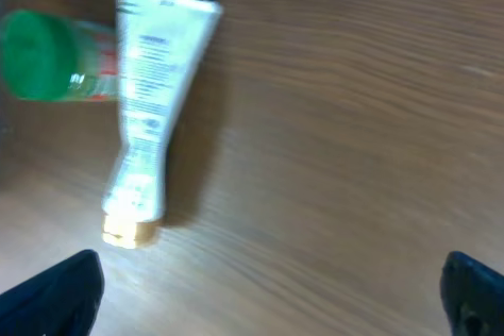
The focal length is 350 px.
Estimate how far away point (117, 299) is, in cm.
36.8
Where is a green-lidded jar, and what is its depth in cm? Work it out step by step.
Location: (56, 49)
Opposite edges: (59, 17), (59, 100)
Span in the image = 100 - 17 = 83 px
True span ≈ 6.3 cm
Distance = focal length × true span / span in the image = 350 × 6.3 / 83 = 26.6 cm
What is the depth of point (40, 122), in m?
0.403
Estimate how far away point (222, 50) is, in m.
0.278
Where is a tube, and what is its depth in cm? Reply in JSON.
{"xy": [168, 20], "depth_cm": 26.9}
